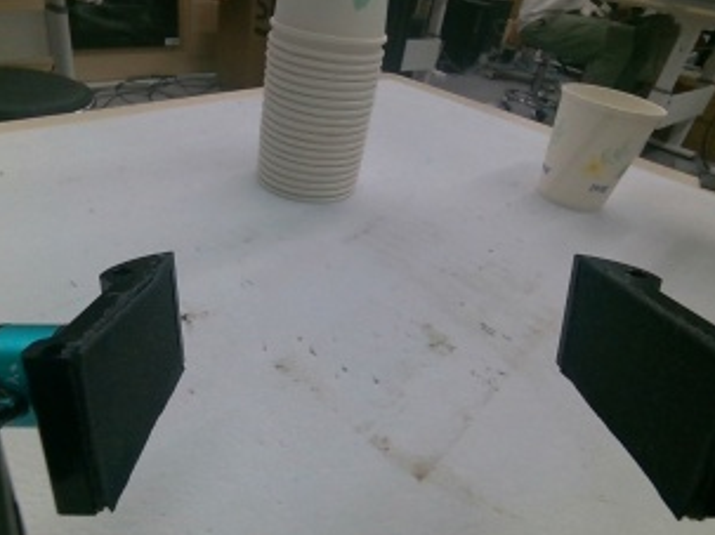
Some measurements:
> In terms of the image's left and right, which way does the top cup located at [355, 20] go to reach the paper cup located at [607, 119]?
right
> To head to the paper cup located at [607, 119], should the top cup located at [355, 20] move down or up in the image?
down
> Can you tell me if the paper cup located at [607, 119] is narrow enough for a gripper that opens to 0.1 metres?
yep
